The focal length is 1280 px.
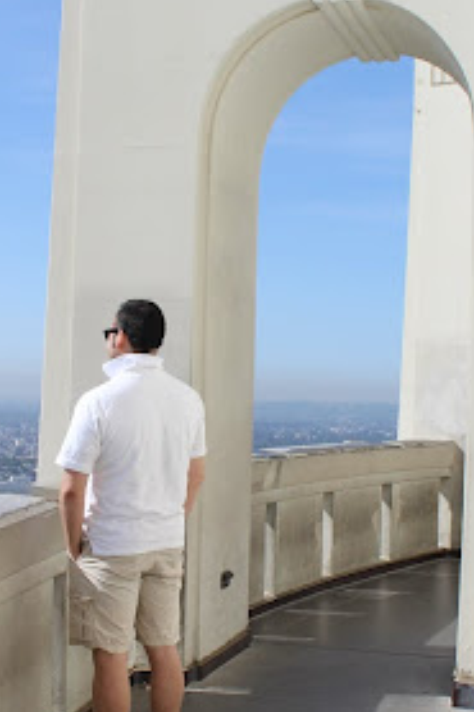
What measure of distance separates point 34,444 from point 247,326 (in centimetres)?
137

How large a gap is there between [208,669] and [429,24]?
136 inches

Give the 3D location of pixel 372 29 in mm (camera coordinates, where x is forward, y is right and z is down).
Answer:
(6776, 715, -1716)

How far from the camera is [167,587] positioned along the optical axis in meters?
4.88

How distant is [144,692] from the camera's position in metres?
6.20

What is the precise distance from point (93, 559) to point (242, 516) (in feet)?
8.26

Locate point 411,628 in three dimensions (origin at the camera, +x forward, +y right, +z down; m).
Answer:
(7.84, 1.08, 1.69)

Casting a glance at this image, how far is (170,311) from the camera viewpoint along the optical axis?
21.3ft

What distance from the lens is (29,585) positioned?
16.1 feet

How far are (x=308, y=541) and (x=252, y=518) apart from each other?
2.65ft

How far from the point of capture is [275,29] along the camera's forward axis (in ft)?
21.5

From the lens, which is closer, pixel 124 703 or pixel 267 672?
pixel 124 703

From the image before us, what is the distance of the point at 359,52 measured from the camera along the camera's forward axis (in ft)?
23.5

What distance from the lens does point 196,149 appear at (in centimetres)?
648

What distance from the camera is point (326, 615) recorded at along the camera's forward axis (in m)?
8.20

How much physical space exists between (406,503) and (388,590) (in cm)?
139

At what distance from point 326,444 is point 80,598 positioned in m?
4.97

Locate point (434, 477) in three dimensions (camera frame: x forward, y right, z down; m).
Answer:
(10.87, 1.69, 1.04)

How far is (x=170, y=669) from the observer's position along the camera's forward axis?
4.92 meters
